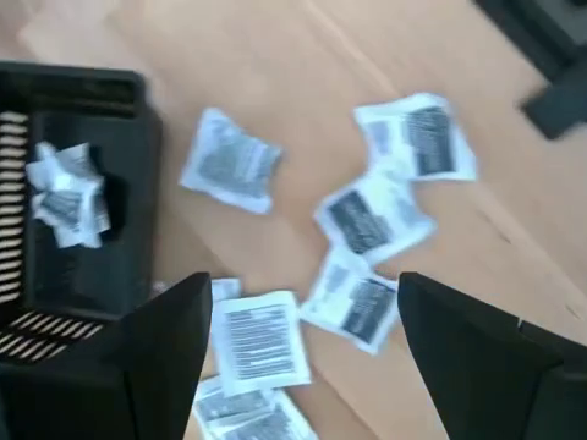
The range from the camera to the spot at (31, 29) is 236 mm.
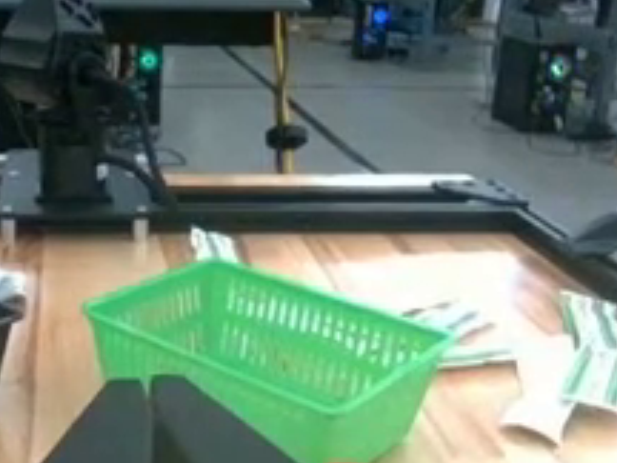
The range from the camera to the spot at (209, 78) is 4483 mm.
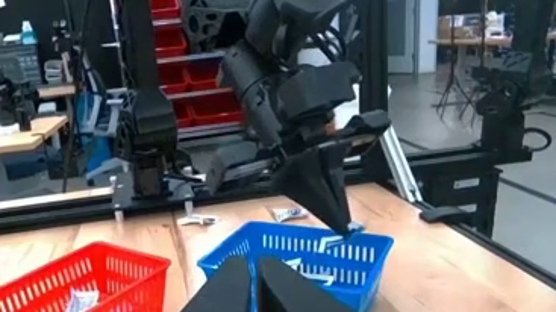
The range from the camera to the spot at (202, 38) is 484 mm.
